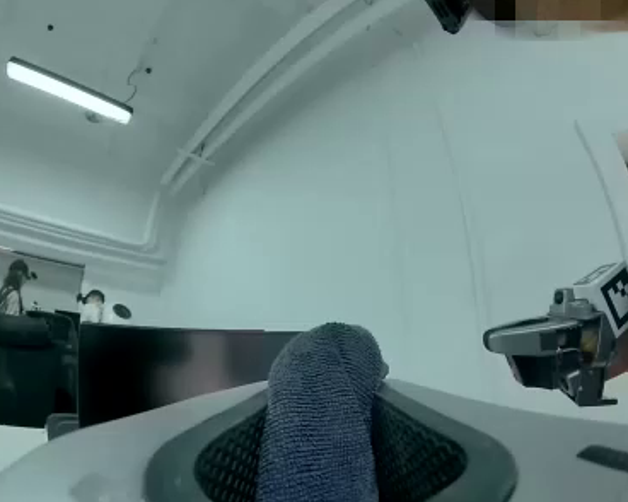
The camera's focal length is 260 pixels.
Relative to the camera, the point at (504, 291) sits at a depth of 0.74 m.
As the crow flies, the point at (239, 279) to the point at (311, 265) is 0.75 m.
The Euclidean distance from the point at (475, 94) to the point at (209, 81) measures 2.24 m.
